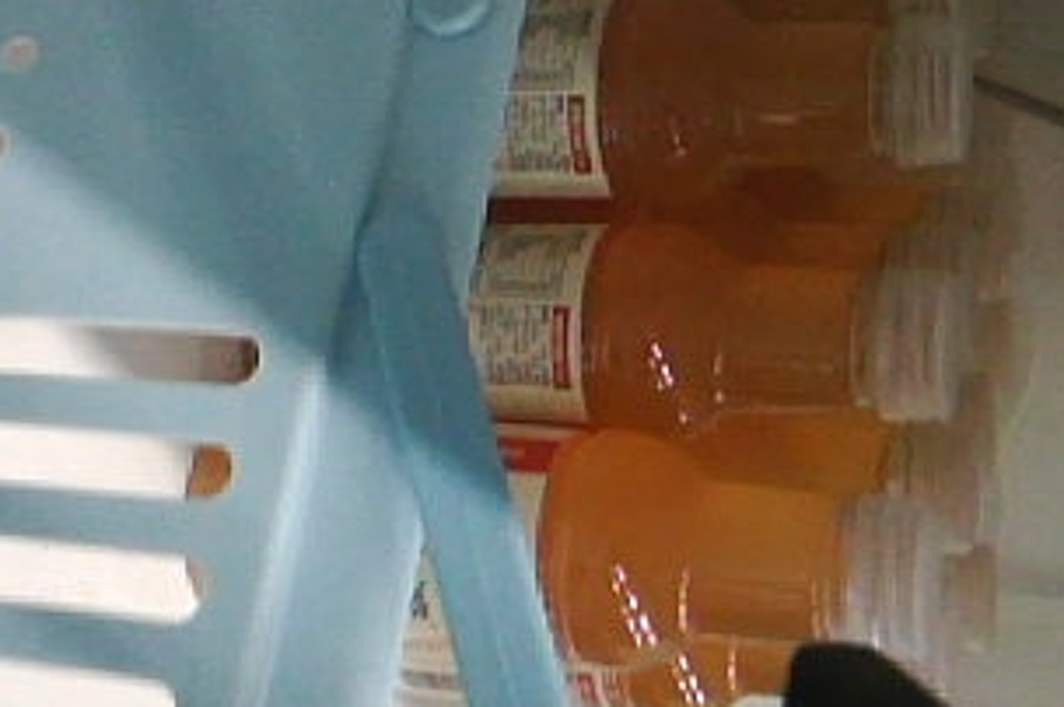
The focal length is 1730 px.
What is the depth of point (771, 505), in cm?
44.4
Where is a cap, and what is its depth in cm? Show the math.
Position in the image: (922, 113)
Opposite edges: (924, 15), (924, 166)
Span in pixels = 166 - 15 = 151 px
Actual span ≈ 4.4 cm
Depth = focal length × actual span / span in pixels = 1730 × 4.4 / 151 = 50.4 cm
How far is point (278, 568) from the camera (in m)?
0.233
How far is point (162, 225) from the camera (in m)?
0.264
